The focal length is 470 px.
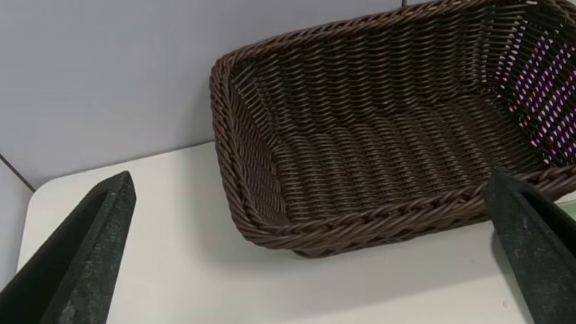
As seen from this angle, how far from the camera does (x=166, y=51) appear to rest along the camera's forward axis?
0.411m

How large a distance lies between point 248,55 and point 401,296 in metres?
0.236

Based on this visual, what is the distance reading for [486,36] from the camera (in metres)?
0.439

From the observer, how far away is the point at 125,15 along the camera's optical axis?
14.91 inches

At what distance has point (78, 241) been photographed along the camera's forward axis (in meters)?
0.089

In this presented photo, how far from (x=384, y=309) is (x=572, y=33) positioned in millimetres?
261

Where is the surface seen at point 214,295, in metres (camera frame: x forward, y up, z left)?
(0.390, -0.113, 0.063)

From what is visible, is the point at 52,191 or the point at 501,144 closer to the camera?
the point at 501,144

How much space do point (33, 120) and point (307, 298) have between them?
11.84 inches

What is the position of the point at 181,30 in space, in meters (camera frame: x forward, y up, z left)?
(0.398, 0.109, 0.089)

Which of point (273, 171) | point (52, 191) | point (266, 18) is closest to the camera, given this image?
point (266, 18)

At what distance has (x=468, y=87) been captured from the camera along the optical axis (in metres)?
0.471

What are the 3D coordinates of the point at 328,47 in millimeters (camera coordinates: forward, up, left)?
(420, 98, -35)

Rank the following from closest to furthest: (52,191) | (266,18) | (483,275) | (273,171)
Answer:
(483,275), (266,18), (273,171), (52,191)

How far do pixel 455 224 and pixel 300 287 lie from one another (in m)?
0.138

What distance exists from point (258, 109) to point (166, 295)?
186 mm

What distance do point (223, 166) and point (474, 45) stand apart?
26.3cm

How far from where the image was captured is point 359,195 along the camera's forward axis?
42.0cm

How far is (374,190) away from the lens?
0.420 meters

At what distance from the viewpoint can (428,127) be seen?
45.8cm

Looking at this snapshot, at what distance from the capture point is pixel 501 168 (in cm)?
41.5

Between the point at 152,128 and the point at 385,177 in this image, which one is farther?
the point at 152,128
